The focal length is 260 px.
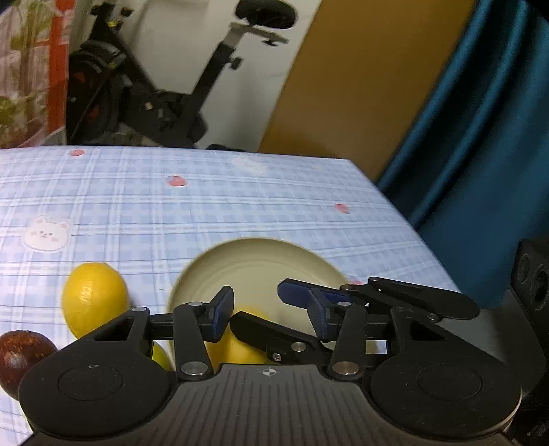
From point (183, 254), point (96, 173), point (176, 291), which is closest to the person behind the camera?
point (176, 291)

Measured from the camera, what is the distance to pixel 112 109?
844 mm

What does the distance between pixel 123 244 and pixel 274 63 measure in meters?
1.079

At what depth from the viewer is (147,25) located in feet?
2.705

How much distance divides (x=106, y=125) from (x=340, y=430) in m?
1.237

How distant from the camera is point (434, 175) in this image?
499mm

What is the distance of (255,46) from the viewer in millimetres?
918

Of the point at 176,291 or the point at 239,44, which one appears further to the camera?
the point at 239,44

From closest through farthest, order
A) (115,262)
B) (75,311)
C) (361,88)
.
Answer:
(75,311) → (115,262) → (361,88)

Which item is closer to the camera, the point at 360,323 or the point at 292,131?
the point at 360,323

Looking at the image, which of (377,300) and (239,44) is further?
(239,44)

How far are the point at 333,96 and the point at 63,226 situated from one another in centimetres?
53.7

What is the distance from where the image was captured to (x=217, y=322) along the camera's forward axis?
0.103m

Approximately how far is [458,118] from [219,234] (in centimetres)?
57.0

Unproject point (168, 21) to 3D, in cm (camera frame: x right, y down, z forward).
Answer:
(-47.2, -96.2, 82.1)

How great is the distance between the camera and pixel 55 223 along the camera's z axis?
20.6cm

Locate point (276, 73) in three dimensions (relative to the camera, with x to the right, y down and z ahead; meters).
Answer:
(0.025, -0.708, 1.011)

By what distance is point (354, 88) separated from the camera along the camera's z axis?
46.9 centimetres

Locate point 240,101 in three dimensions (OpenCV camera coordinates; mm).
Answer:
(-143, -604, 1098)

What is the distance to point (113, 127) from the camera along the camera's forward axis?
90.7 cm

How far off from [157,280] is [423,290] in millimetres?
219

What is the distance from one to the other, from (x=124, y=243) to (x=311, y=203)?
269 mm

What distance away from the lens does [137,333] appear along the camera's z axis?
74mm
